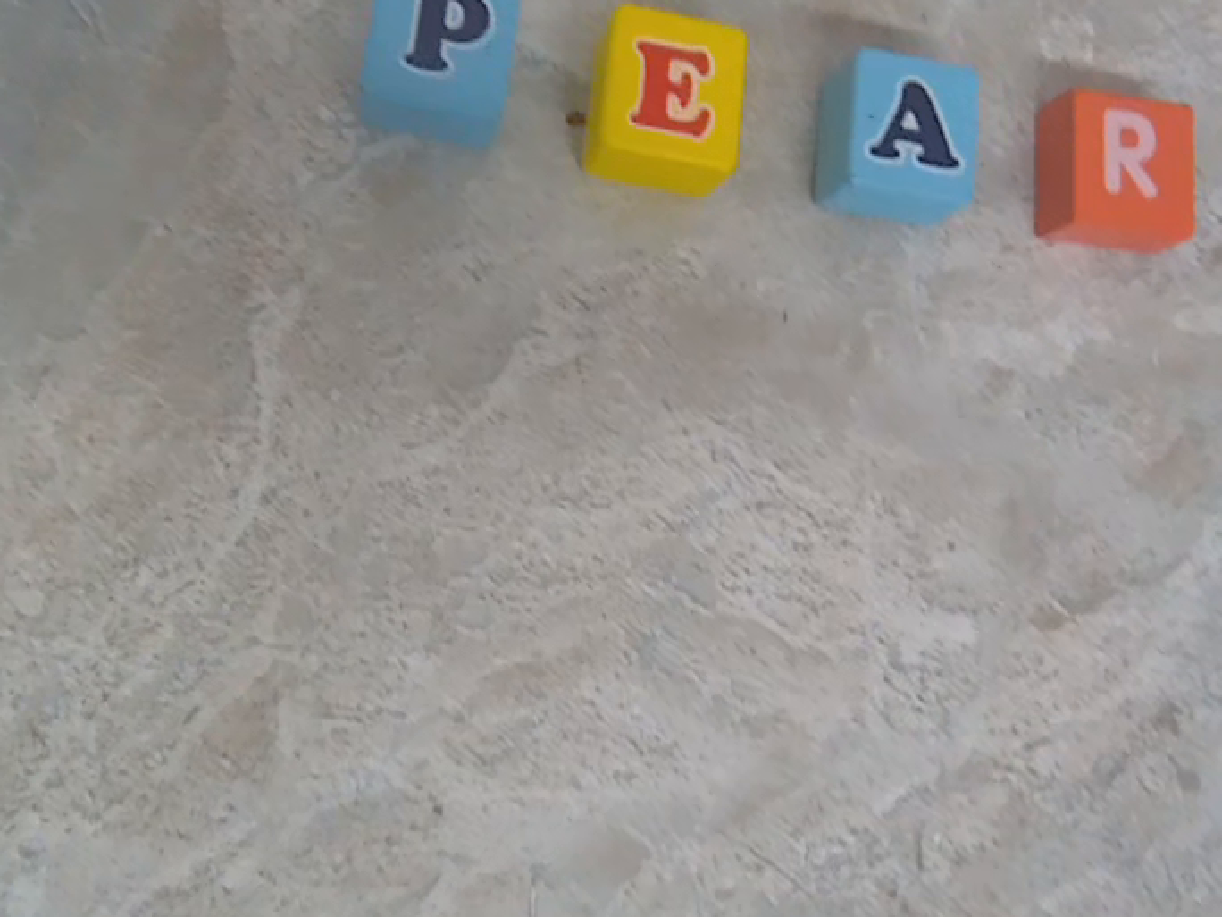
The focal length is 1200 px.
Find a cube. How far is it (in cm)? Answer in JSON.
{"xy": [435, 75], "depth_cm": 23.2}
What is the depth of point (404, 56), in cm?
23.1
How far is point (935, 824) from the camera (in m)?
0.249
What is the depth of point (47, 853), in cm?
21.9
